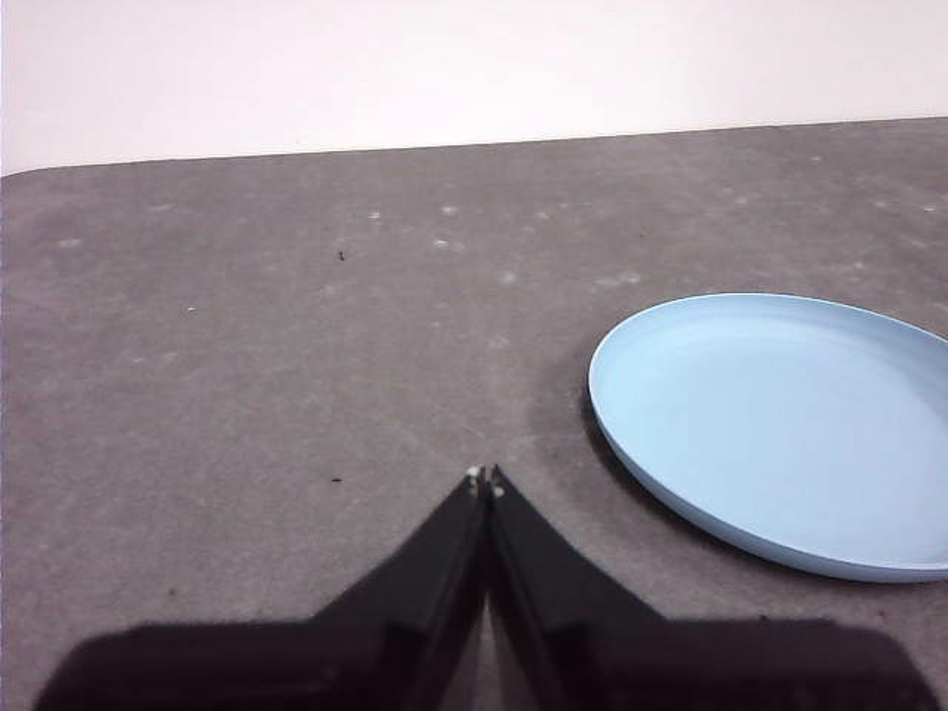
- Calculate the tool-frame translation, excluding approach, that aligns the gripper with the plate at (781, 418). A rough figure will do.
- Right 146 millimetres, down 74 millimetres.
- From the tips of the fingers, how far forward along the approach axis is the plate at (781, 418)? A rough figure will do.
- 187 millimetres.
